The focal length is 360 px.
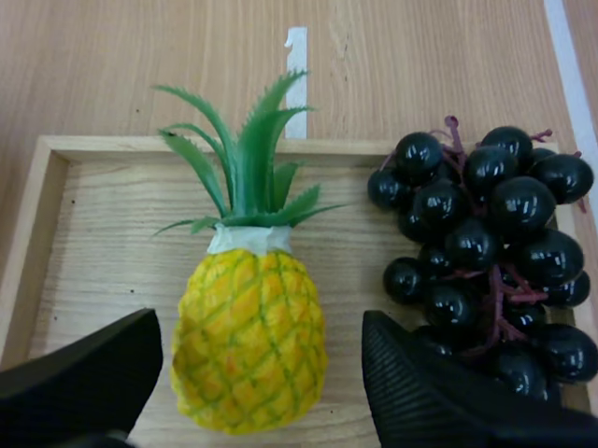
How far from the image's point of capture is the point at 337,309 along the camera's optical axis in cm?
17.1

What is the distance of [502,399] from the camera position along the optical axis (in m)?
0.062

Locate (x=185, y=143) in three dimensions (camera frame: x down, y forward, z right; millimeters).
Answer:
(-32, 139, -45)

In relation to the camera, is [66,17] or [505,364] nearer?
[505,364]

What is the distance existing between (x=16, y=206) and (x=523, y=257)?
0.248 m

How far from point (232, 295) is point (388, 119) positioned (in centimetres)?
14.3

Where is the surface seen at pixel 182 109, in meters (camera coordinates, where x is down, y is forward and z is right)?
(-0.069, 0.211, -0.071)

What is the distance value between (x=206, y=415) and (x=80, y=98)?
7.85 inches

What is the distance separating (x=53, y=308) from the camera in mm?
174

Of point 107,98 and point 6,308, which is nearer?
point 6,308

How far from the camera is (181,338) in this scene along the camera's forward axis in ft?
0.394

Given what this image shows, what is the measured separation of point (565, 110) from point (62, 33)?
0.310m

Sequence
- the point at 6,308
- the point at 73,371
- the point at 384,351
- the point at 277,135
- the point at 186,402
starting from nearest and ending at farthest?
the point at 73,371 < the point at 384,351 < the point at 186,402 < the point at 277,135 < the point at 6,308

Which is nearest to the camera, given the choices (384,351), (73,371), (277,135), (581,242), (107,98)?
(73,371)

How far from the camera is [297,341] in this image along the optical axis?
11.9 cm

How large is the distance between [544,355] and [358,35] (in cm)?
19.8

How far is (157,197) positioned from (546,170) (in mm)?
178

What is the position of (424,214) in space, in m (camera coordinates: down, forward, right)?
(-0.005, 0.149, 0.050)

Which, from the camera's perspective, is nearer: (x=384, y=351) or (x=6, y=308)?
(x=384, y=351)

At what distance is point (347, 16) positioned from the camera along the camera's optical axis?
22.7 cm

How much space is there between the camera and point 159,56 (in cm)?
22.2

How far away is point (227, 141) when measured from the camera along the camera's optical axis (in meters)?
0.138

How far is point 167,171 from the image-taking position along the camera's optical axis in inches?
7.52
